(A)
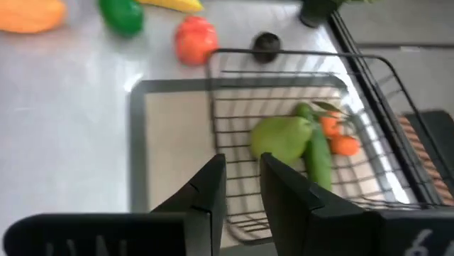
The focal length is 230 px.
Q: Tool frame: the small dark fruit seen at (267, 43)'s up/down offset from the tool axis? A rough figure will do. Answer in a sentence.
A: The up/down move of the end effector in its own frame that lines it up with the small dark fruit seen at (267, 43) is 5 centimetres up.
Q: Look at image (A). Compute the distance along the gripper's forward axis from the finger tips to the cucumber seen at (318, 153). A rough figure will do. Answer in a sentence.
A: Along the gripper's pointing direction, the cucumber seen at (318, 153) lies ahead of the fingertips by 22 centimetres.
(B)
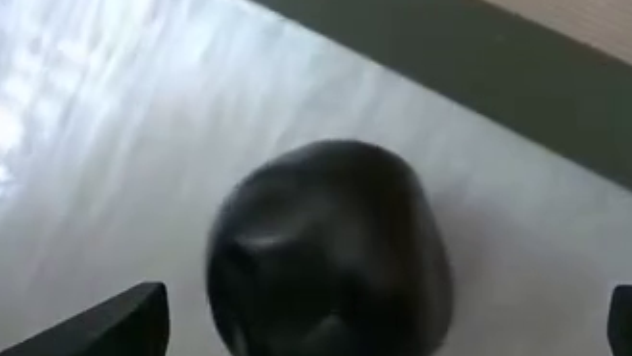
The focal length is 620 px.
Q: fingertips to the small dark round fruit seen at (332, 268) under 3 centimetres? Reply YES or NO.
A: YES
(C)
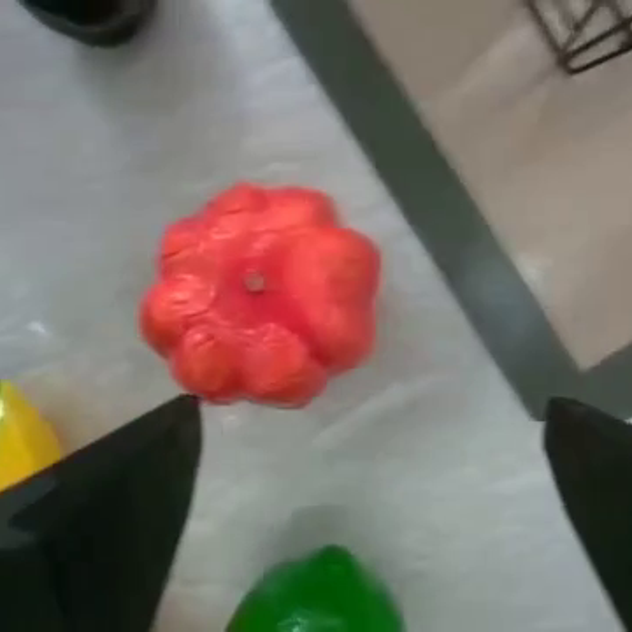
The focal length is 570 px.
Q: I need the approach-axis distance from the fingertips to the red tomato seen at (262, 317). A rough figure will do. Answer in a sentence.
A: Along where the gripper points, the separation between its tips and the red tomato seen at (262, 317) is 6 centimetres.
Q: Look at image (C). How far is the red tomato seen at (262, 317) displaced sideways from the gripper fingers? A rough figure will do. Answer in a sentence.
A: The TCP must translate sideways to align with the red tomato seen at (262, 317), by 3 centimetres left.
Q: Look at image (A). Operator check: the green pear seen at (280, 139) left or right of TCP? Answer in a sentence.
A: The lateral correction needed for the green pear seen at (280, 139) is to the right.
